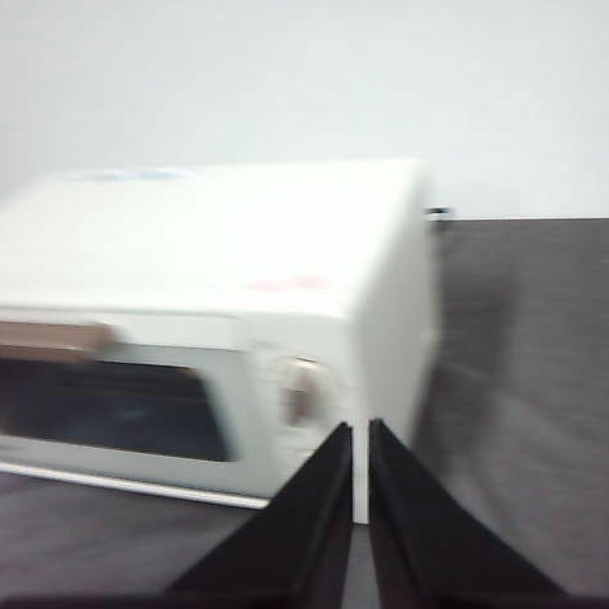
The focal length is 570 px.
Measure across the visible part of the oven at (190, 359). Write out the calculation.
Actual span ~ 26.5 cm
Endpoints: (190, 168), (190, 497)
Apparent span = 497 - 168 = 329 px
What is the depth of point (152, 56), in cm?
73.8
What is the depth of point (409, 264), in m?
0.39
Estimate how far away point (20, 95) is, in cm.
81.9
